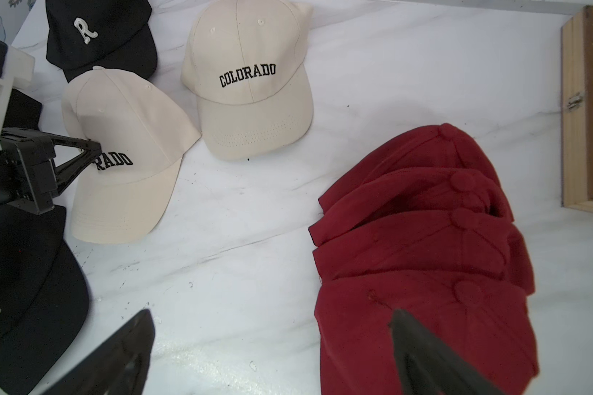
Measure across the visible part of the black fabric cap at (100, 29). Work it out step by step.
Real size ~ 17.2 cm
Edges: (49, 30), (149, 29)
Size in the image = sqrt((149 - 49)**2 + (30 - 29)**2) = 100 px
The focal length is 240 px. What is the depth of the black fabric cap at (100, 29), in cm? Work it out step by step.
Depth = focal length * real size / size in the image = 240 * 17.2 / 100 = 41.3 cm
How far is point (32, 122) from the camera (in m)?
0.426
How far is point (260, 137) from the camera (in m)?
0.335
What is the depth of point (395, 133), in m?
0.333
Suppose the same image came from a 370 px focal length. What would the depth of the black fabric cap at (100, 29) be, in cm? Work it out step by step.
Depth = focal length * real size / size in the image = 370 * 17.2 / 100 = 63.6 cm
